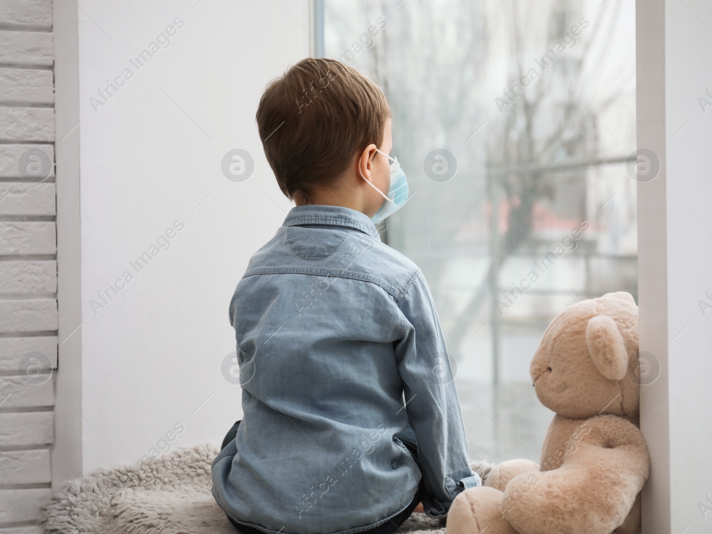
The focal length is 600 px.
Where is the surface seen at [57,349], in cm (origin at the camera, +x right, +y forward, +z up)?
(-72, 144, -20)

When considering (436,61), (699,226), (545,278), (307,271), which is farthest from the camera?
(436,61)

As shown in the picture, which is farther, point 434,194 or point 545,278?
point 434,194

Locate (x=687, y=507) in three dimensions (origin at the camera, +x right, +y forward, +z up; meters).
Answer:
(0.43, 0.80, -0.31)

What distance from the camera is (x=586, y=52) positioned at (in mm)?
1160

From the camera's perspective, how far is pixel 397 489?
0.91 metres

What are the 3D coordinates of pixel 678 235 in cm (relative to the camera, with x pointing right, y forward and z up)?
(42, 80, 4)

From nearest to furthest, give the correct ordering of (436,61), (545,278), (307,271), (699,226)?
(699,226) → (307,271) → (545,278) → (436,61)

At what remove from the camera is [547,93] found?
4.05ft

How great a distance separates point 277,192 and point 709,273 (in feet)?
3.67

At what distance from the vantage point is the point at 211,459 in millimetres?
1436

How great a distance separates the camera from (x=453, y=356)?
155cm

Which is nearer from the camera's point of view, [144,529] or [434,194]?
[144,529]

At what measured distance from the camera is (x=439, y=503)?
0.97 m

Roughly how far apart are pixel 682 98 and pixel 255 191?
110cm

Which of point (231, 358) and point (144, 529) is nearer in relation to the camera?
point (144, 529)

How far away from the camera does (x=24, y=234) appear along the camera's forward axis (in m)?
1.41

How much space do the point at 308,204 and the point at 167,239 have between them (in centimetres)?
66

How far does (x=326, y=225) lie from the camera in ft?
3.19

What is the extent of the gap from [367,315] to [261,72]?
0.98 meters

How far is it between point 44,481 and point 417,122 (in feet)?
4.28

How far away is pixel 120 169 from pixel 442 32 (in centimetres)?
88

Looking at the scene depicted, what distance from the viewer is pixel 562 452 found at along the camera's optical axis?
2.81ft
